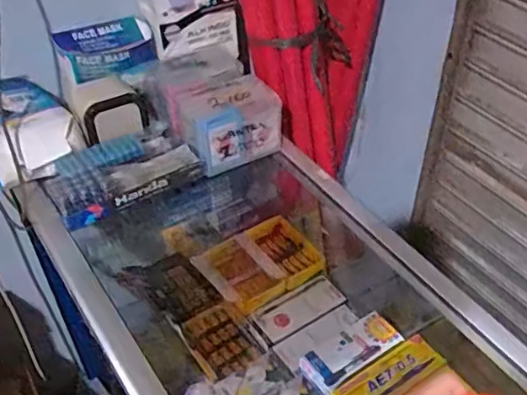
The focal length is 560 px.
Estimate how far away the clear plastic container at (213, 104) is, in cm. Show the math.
Edges: (180, 56), (261, 158)
Real size ≈ 18.7 cm
Size in the image = √((261 - 180)² + (158 - 56)²) = 130 px
Depth = focal length × real size / size in the image = 560 × 18.7 / 130 = 80.6 cm
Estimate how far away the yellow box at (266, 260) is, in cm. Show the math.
Edges: (216, 290), (306, 237)
Real size ≈ 16.9 cm
Size in the image = √((306 - 216)² + (290 - 237)²) = 104 px
Depth = focal length × real size / size in the image = 560 × 16.9 / 104 = 91.0 cm
